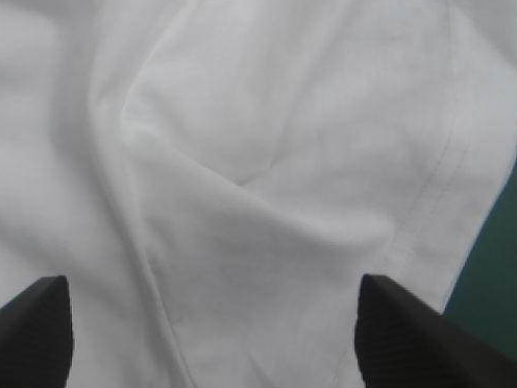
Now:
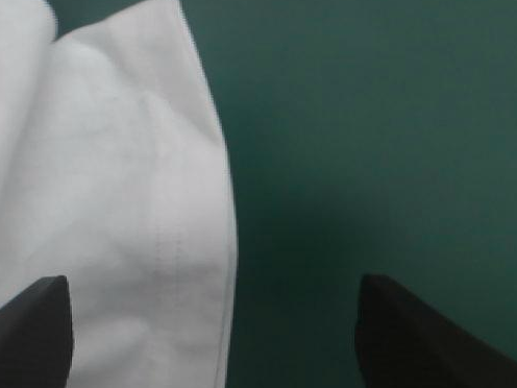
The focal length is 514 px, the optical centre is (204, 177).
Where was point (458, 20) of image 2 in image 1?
out of view
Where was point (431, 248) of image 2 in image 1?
out of view
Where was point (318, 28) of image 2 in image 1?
out of view
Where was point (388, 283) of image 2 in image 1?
on the gripper
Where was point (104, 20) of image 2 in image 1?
out of view
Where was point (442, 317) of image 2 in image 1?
on the gripper
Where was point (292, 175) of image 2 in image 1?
out of view
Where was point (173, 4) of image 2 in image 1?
out of view
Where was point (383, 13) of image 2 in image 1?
out of view
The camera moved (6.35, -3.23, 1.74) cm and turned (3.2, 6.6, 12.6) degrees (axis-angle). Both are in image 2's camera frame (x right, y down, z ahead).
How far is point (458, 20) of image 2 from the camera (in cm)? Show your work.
Same point in image 1: out of view, so can't triangulate
Depth ≈ 15.8 cm
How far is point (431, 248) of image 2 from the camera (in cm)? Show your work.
Same point in image 1: out of view, so can't triangulate
Depth ≈ 16.3 cm
